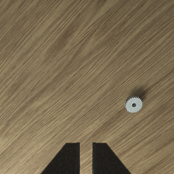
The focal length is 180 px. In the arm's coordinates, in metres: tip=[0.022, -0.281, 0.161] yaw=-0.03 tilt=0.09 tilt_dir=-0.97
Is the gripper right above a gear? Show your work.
Gear: at (135, 105)
Where the gripper would land: (80, 65)
Gap right in the image ≈ 0.097 m
Gap up in the image ≈ -0.070 m
Image right, in the arm's axes = (cos(yaw), sin(yaw)) = (cos(-0.03), sin(-0.03)) = (1.000, -0.030)
Image up, in the arm's axes = (-sin(yaw), cos(yaw)) = (0.030, 1.000)
Move = gap right × image right + gap up × image up = 0.097 × (1.000, -0.030) + (-0.070) × (0.030, 1.000) = (0.095, -0.073) m
New position = tip + move = (0.022, -0.281) + (0.095, -0.073) = (0.117, -0.354) m
Distance to move = √(0.095² + (-0.073)²) = 0.120 m
Lined up (within 0.02 m)? 0.120 ≥ 0.02, so no
